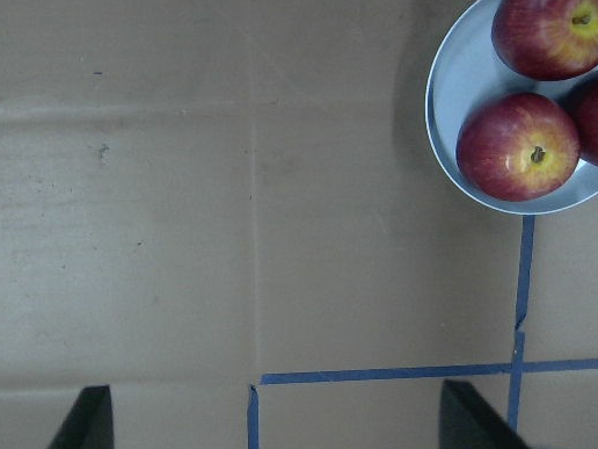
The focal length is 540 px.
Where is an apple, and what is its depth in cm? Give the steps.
Pixel: (517, 143)
Opposite edges: (518, 93), (518, 201)
Apparent size = 201 − 93 = 108 px
Actual size ≈ 7.7 cm
Distance = focal length × actual size / apparent size = 540 × 7.7 / 108 = 38.5 cm
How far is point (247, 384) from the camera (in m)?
0.48
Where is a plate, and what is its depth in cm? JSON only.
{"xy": [468, 74], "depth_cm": 42.3}
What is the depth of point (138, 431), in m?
0.48
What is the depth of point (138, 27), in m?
0.42
